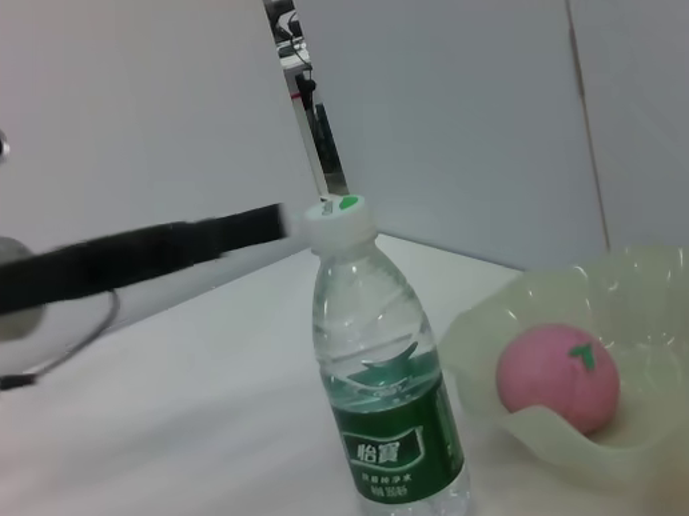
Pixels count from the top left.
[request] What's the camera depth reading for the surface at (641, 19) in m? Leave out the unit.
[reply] 0.498
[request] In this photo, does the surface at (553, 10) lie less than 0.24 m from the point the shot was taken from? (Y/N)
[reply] N
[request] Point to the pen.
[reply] not found
